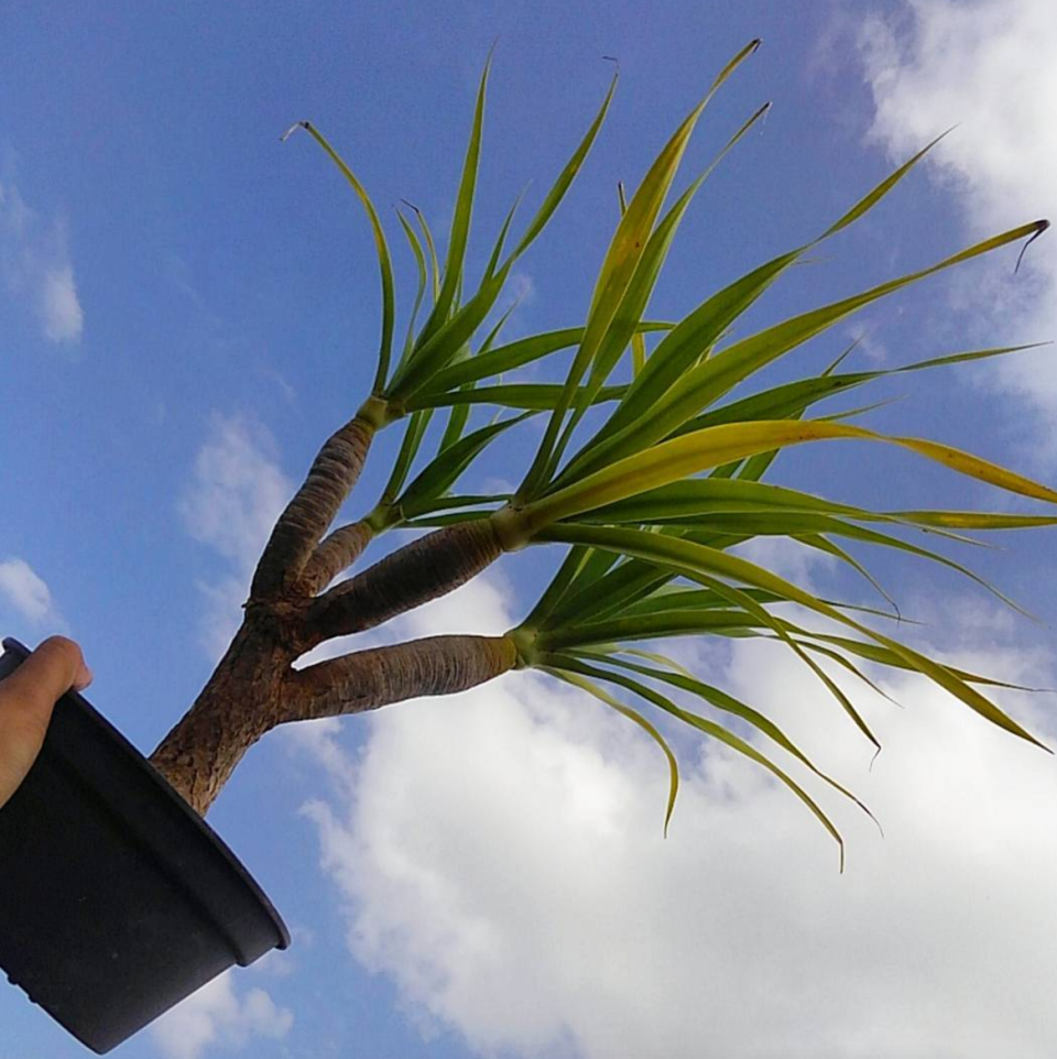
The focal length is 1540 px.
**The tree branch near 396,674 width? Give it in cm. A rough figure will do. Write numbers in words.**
Three centimetres

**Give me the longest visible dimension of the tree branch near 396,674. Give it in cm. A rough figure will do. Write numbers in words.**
Twelve centimetres

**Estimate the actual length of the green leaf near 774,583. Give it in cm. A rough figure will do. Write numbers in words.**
Twenty-five centimetres

